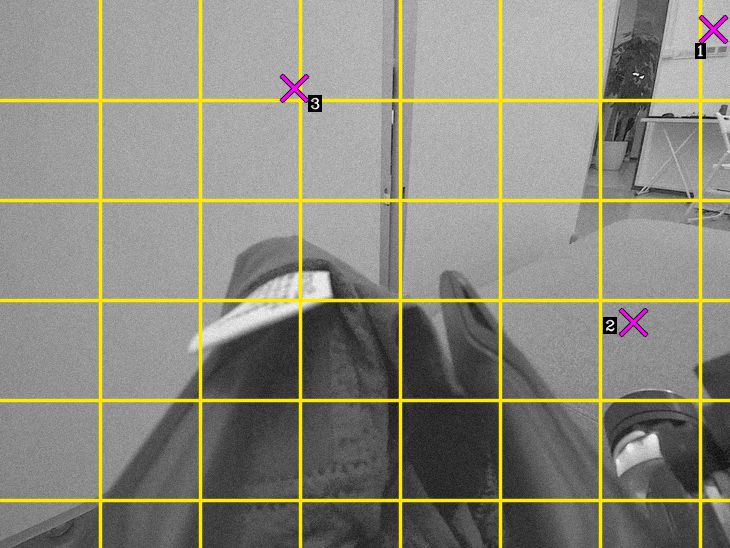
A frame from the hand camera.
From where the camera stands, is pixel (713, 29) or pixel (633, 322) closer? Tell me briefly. I'd say pixel (633, 322).
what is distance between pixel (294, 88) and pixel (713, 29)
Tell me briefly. Best guess: 4291 millimetres.
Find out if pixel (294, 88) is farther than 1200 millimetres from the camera no
